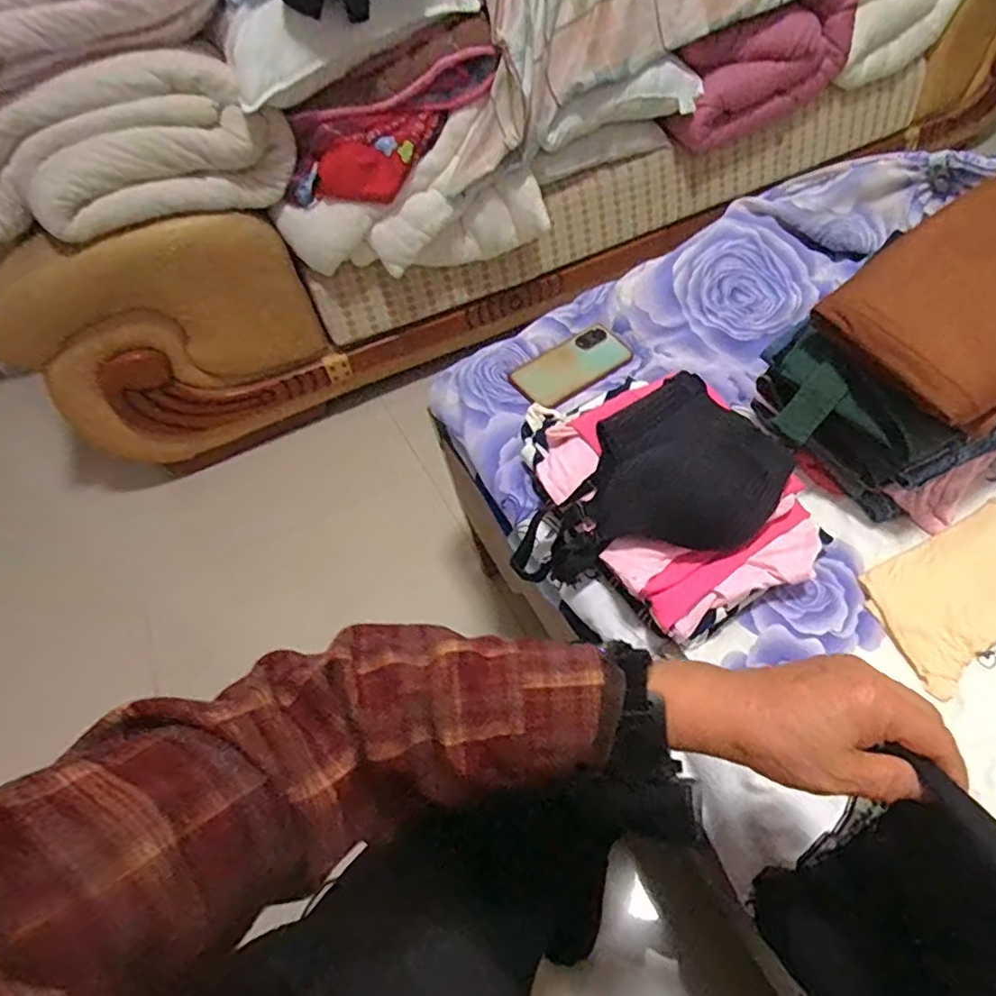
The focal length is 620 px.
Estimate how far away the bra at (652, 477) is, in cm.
60.3
